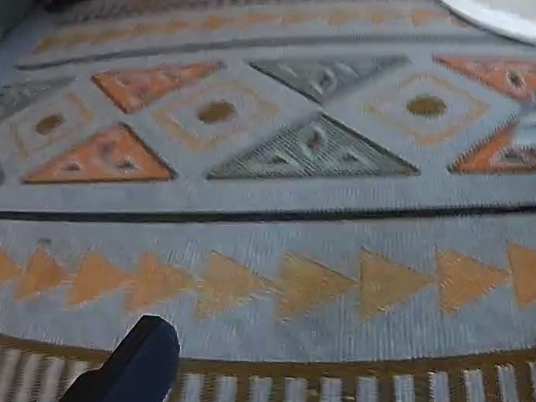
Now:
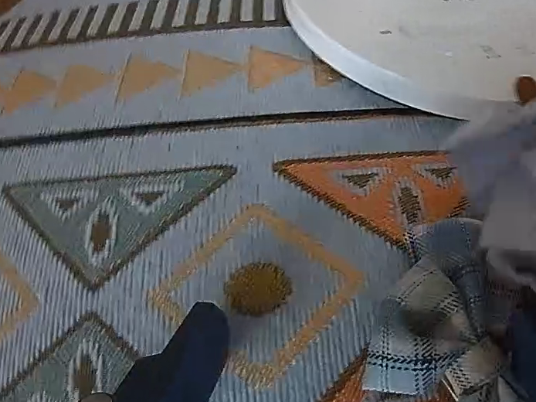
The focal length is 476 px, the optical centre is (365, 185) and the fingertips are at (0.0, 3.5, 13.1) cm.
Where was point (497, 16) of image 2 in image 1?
out of view
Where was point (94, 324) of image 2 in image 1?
[323, 118]
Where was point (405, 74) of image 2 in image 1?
[511, 16]
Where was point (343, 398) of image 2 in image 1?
[480, 155]
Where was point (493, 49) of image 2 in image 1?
out of view
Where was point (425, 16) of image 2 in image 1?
out of view
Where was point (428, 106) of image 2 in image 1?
[525, 38]
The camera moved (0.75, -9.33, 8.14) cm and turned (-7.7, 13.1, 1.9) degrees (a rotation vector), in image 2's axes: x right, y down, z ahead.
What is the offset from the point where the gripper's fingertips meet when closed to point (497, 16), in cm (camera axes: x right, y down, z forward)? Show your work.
In image 1: out of view, so can't triangulate
Depth ≈ 20.4 cm
Right of the camera ≈ 6.1 cm
Down from the camera ≈ -7.8 cm
From the fingertips = (right, down, depth) − fingertips = (6.1, -7.8, 20.4) − (0.0, 3.5, 13.1) = (6.1, -11.3, 7.3) cm
Between the fingers? no
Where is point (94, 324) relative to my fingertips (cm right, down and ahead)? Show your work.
In image 1: (323, 118)
Lens distortion: too large to triangulate
Depth ≈ 11.1 cm
Right of the camera ≈ -7.4 cm
Down from the camera ≈ 3.8 cm
From the fingertips = (right, down, depth) − fingertips = (-7.4, 3.8, 11.1) − (0.0, 3.5, 13.1) = (-7.4, 0.3, -2.0) cm
Between the fingers? no
